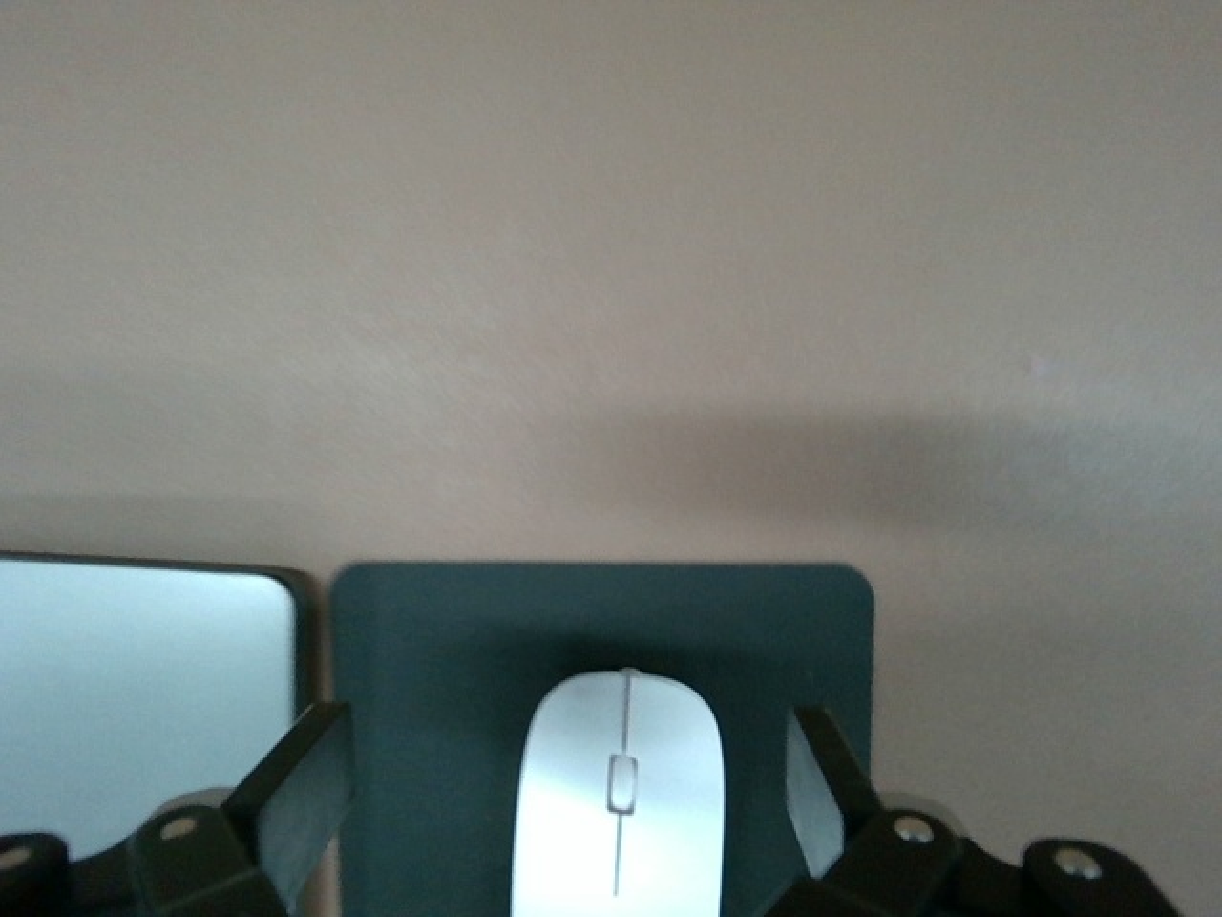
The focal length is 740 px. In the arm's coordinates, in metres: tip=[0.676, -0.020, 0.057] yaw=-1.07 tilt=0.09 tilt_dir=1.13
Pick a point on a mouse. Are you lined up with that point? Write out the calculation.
Mouse: pixel (621, 782)
Spot straight below the gripper: (589, 684)
Offset right in the picture ≈ 0.010 m
Offset up in the picture ≈ -0.026 m
Picture right, in the arm's axes = (cos(yaw), sin(yaw)) = (cos(-1.07), sin(-1.07)) = (0.480, -0.877)
Picture up, in the arm's axes = (-sin(yaw), cos(yaw)) = (0.877, 0.480)
Move = offset right · picture right + offset up · picture up = 0.010 · (0.480, -0.877) + (-0.026) · (0.877, 0.480) = (-0.018, -0.021) m
Goal = tip + move = (0.676, -0.020) + (-0.018, -0.021) = (0.658, -0.041) m
Length of the move = √((-0.018)² + (-0.021)²) = 0.028 m
Lined up (within 0.02 m)? 0.028 ≥ 0.02, so no
